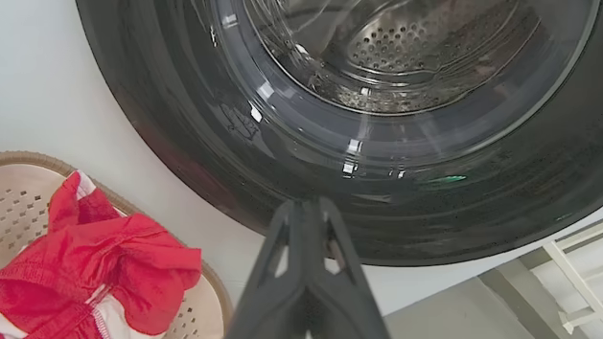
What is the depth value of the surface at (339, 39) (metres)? About 0.386m.
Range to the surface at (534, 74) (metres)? About 0.347m.
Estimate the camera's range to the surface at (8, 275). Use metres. About 0.361m.
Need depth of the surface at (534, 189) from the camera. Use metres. About 0.367m.
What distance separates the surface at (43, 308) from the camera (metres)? About 0.373m.
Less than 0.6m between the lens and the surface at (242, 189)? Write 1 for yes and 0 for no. 1
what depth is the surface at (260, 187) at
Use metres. About 0.411m.
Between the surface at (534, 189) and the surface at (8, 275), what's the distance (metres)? About 0.411m.
